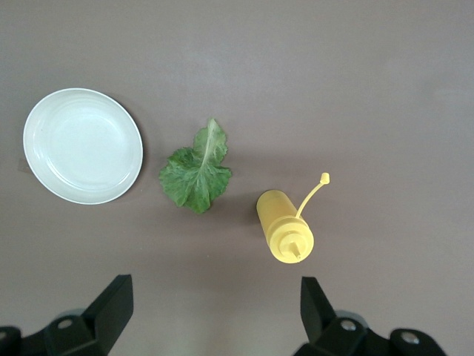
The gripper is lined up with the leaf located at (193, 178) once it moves 6.7 cm left and 2.0 cm up.
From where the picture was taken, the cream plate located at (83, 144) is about 50.3 cm away.
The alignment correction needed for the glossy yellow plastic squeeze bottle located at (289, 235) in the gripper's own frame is 8.0 cm right and 4.0 cm down.
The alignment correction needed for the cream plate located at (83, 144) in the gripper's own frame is 26.1 cm left and 8.0 cm up.
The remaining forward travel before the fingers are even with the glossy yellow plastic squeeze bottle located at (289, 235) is 21.5 cm.
